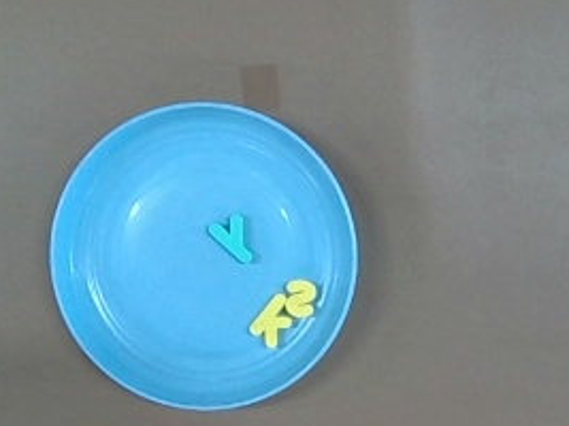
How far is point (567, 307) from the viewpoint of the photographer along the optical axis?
546 millimetres

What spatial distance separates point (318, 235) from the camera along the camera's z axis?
546mm

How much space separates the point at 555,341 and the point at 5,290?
37.4cm

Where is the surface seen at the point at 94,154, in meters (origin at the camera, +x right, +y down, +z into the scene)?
(-0.120, -0.036, 0.536)

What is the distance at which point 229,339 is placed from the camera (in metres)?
0.552

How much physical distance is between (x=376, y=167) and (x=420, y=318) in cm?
10.6

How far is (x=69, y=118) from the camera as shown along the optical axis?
1.848 feet

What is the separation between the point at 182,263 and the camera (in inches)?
21.83

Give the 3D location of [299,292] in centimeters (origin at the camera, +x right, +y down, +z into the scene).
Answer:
(1.0, 5.4, 54.6)

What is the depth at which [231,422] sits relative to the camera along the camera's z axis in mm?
556

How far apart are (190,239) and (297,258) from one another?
7.2 centimetres

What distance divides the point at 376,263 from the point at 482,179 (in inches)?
3.53

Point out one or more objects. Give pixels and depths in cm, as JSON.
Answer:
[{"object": "blue plate", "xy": [114, 316], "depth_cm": 55.4}]

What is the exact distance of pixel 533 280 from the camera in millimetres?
547

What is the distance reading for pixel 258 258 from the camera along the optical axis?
55.2 centimetres
